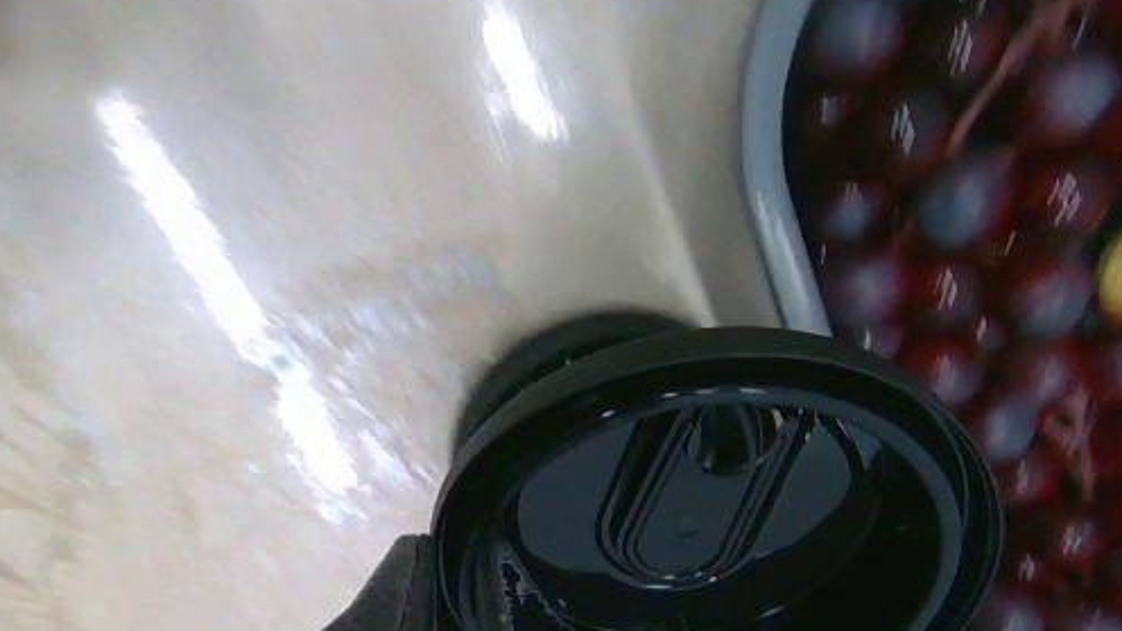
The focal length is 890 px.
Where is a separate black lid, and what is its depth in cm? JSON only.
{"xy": [756, 521], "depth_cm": 15.7}
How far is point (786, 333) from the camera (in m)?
0.13
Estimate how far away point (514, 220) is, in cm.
24.8
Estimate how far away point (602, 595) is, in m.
0.17
